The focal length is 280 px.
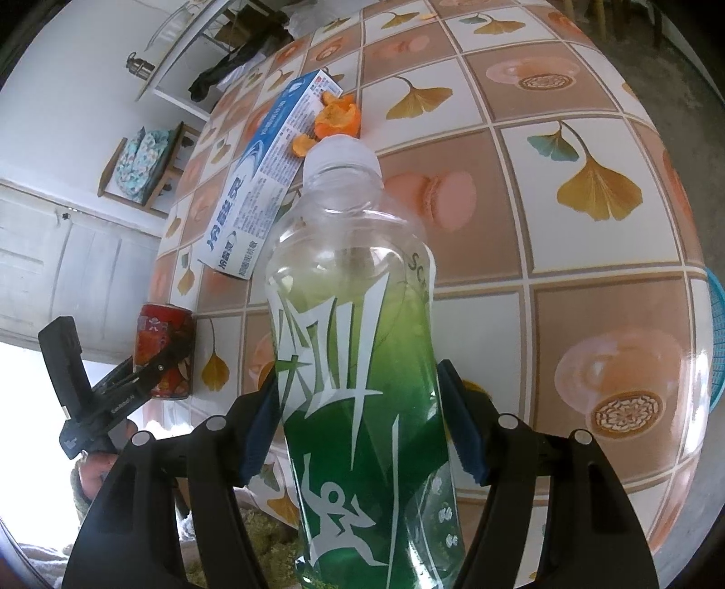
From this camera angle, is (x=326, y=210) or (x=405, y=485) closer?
(x=405, y=485)

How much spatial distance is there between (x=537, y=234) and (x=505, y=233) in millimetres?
16

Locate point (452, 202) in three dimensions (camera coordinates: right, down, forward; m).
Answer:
(0.050, -0.052, 0.136)

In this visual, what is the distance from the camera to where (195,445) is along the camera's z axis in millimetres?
62

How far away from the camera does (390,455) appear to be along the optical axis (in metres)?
0.080

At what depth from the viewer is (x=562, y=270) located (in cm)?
10.0

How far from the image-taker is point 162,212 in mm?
1199

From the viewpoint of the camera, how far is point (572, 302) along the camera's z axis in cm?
9.5

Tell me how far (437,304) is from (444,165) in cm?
8.1

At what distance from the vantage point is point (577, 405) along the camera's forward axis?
85mm

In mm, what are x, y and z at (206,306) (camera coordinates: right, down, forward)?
(-153, 7, 250)

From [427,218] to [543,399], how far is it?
107 mm

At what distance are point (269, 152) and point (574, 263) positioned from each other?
0.213 m

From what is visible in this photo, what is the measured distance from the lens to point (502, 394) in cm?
10.5

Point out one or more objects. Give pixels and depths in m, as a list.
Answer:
- green-labelled plastic bottle (353, 354): 0.090 m

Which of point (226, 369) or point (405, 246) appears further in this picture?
point (226, 369)

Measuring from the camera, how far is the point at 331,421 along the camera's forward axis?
0.085 meters

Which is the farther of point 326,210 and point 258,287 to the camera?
point 258,287
